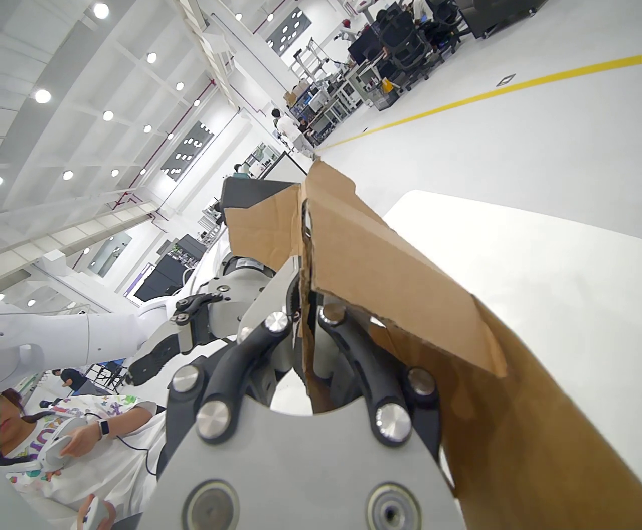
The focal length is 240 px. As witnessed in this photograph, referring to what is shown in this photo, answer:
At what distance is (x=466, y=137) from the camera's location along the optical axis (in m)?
1.643

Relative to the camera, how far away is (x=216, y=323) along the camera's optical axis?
0.208 metres

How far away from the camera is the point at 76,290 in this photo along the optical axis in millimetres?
3985

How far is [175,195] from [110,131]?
5.825 ft

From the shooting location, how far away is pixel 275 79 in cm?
488.8

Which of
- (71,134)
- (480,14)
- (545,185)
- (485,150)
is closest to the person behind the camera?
(545,185)

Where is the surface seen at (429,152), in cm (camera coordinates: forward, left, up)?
(188.9, -94.8, 80.7)

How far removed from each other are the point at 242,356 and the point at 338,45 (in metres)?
6.079

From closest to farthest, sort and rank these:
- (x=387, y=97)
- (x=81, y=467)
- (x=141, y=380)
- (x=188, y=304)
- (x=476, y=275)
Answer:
(x=141, y=380)
(x=188, y=304)
(x=476, y=275)
(x=81, y=467)
(x=387, y=97)

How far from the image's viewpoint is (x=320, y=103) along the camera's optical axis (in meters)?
4.701

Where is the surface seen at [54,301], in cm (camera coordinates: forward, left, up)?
(449.8, 524.4, -100.7)

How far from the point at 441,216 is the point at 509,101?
1846 millimetres

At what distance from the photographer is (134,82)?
4.257 meters

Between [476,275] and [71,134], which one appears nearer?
[476,275]

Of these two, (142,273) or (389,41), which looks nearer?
(389,41)

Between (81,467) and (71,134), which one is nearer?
(81,467)

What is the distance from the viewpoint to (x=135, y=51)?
374.2 cm

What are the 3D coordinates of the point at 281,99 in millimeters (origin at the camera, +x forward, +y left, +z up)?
(5030, 666, 3271)

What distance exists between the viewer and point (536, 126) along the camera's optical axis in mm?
1224

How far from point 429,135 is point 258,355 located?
2.489 metres

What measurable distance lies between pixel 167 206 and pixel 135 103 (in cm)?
222.6

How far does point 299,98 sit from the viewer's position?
15.698ft

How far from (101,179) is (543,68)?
7.449 m
